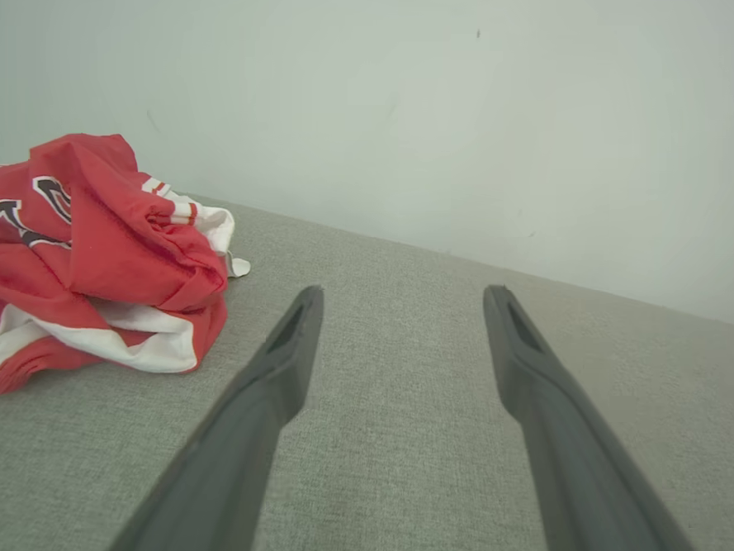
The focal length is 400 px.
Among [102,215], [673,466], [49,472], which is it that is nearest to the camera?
[49,472]

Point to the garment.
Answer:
[52, 254]

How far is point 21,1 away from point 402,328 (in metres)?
0.643

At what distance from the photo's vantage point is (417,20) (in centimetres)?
50.3

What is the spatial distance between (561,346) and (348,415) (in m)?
0.216

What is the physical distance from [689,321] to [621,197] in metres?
0.212

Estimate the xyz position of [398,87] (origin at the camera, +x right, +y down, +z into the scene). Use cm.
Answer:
(4.3, -25.4, 53.9)

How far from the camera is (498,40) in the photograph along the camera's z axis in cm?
50.6

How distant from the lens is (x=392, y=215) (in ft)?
2.036

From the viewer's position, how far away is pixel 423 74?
53.0 centimetres

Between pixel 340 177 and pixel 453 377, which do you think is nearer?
pixel 453 377

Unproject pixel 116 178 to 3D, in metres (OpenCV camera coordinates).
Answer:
(-0.147, -0.057, 0.244)

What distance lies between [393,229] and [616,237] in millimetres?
364

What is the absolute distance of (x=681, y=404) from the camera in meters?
0.312

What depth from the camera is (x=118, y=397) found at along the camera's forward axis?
0.220 meters

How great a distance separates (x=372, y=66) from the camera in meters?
0.530

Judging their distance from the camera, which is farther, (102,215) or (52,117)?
(52,117)

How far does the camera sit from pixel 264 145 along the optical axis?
58.5cm
